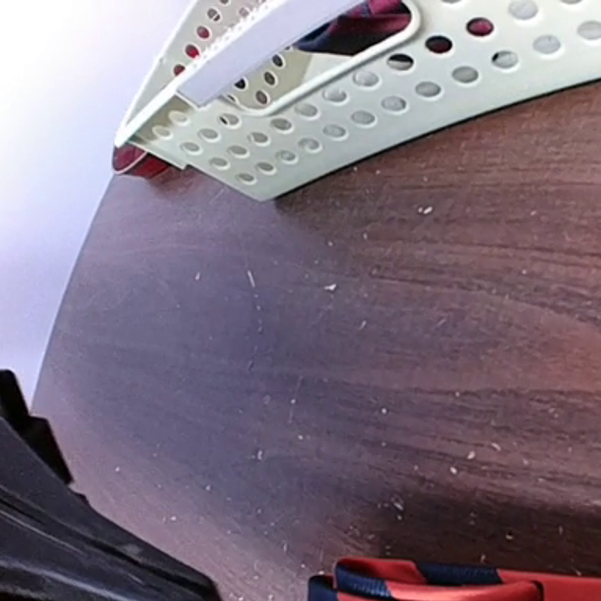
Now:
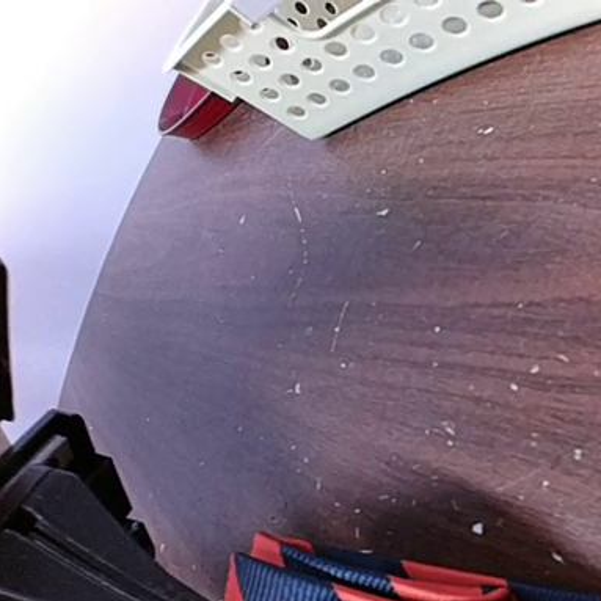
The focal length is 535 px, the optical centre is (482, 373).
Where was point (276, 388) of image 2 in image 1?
[240, 453]
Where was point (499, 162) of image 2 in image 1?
[438, 246]
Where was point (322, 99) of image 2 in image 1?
[269, 167]
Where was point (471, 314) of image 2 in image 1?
[414, 399]
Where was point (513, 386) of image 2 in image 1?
[453, 470]
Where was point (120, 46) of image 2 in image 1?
[72, 76]
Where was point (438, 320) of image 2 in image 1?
[384, 402]
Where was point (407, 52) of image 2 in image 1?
[349, 127]
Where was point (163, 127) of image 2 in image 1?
[117, 166]
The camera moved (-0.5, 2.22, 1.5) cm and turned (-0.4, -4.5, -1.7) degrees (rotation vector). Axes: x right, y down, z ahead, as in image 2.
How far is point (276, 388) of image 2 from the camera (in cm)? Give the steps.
Same point in image 1: (240, 453)
Lens distortion: too large to triangulate
Estimated depth ≈ 19.1 cm
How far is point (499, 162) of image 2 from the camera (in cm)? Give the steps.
Same point in image 1: (438, 246)
Lens distortion: too large to triangulate
Estimated depth ≈ 15.7 cm
